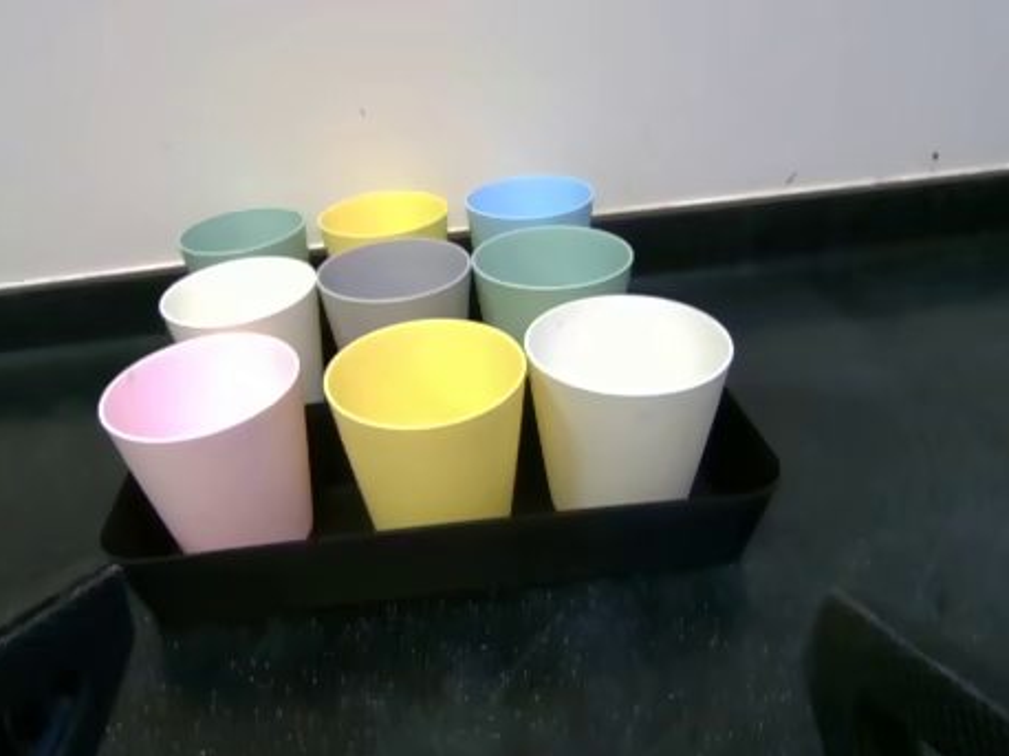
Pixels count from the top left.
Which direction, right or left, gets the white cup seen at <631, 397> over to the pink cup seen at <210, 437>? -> left
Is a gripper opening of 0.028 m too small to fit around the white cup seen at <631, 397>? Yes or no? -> yes
